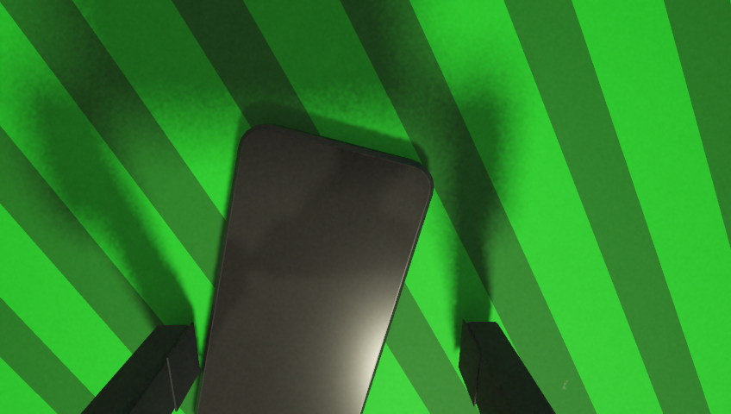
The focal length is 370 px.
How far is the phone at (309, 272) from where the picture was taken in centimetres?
14.0
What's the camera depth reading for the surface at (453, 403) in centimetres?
17.0
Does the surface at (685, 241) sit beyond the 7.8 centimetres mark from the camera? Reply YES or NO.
YES
